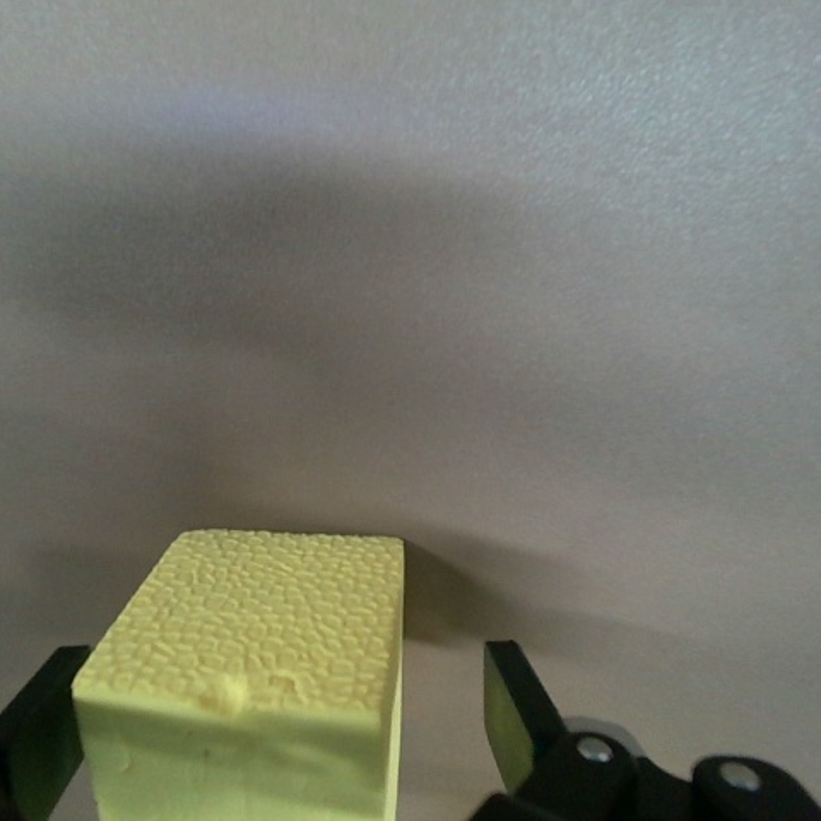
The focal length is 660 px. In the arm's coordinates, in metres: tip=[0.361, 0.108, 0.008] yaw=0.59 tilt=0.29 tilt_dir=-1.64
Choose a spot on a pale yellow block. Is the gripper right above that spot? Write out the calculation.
Pale yellow block: pixel (240, 691)
Going straight down, the gripper lands at: (301, 622)
Error right in the picture ≈ 0.001 m
Error up in the picture ≈ 0.026 m, ignoring height (the point only appears below the landing spot because of the viewpoint)
Picture right, in the arm's axes = (cos(yaw), sin(yaw)) = (cos(0.59), sin(0.59)) = (0.831, 0.556)
Picture up, in the arm's axes = (-sin(yaw), cos(yaw)) = (-0.556, 0.831)
Move = error right × picture right + error up × picture up = 0.001 × (0.831, 0.556) + 0.026 × (-0.556, 0.831) = (-0.014, 0.022) m
New position = tip + move = (0.361, 0.108) + (-0.014, 0.022) = (0.347, 0.130) m
Length of the move = √((-0.014)² + 0.022²) = 0.026 m
Lined up (within 0.02 m)? 0.026 ≥ 0.02, so no
